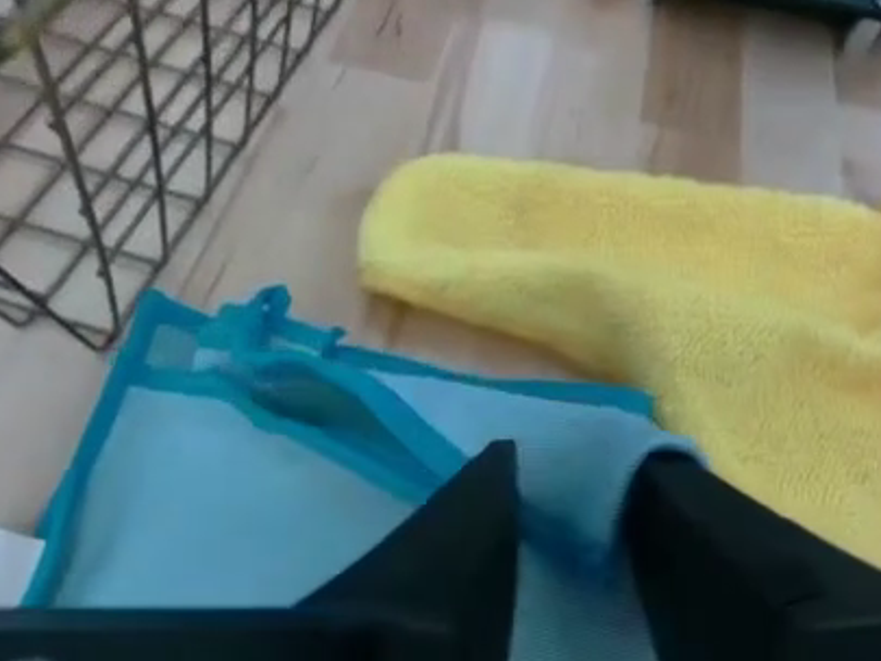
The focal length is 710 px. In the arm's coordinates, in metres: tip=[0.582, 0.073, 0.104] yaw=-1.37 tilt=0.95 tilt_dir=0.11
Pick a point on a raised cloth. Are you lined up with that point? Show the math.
Raised cloth: pixel (566, 518)
Going straight down, the gripper lands at: (567, 469)
Gap right in the picture ≈ -0.003 m
Gap up in the picture ≈ -0.011 m
Picture right, in the arm's axes = (cos(yaw), sin(yaw)) = (cos(-1.37), sin(-1.37)) = (0.199, -0.980)
Picture up, in the arm's axes = (-sin(yaw), cos(yaw)) = (0.980, 0.199)
Move = gap right × picture right + gap up × picture up = -0.003 × (0.199, -0.980) + (-0.011) × (0.980, 0.199) = (-0.011, 0.001) m
New position = tip + move = (0.582, 0.073) + (-0.011, 0.001) = (0.571, 0.074) m
Distance to move = √((-0.011)² + 0.001²) = 0.011 m
Lined up (within 0.02 m)? 0.011 < 0.02, so yes
